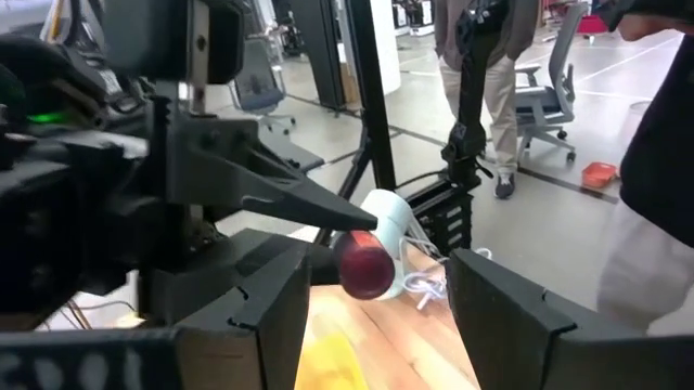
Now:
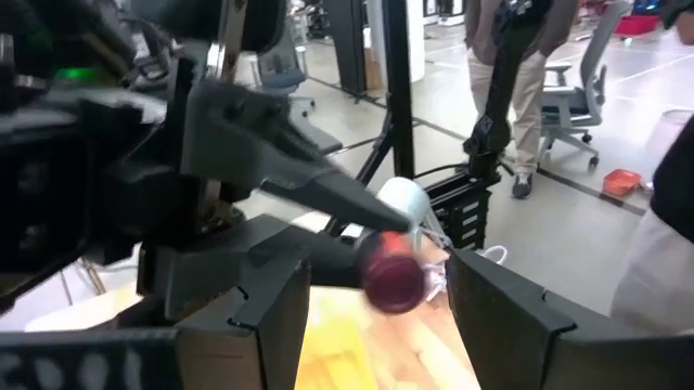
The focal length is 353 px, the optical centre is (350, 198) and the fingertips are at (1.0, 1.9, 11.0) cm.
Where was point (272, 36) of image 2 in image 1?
[234, 69]
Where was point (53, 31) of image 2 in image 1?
[25, 82]
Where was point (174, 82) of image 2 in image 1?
[151, 121]
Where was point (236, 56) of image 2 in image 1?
[204, 90]
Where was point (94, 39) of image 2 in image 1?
[65, 84]
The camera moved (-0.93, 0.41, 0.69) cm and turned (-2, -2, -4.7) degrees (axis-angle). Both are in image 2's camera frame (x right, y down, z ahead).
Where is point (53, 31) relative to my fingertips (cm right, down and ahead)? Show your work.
In image 1: (25, 82)
Lens distortion: small
Without the rotation = (25, 82) rotated by (2, 2, 4.7) degrees = (54, 47)
Shift in y = 47 - 31 = 16 px
Pixels from centre = 47 - 198 = -151 px
Depth = (focal length · move down - pixels from centre · move ahead) / shift = (353 · 0.41 - (-151) · 0.69) / 16 = (144.73 - (-104.19)) / 16 = 248.92 / 16 = 15.6 cm
Right of the camera ≈ -13.3 cm
Down from the camera ≈ -7.5 cm
Offset = (right, down, depth) - fingertips = (-13.3, -7.5, 15.6) - (1.0, 1.9, 11.0) = (-14.3, -9.4, 4.6) cm
Between the fingers? no
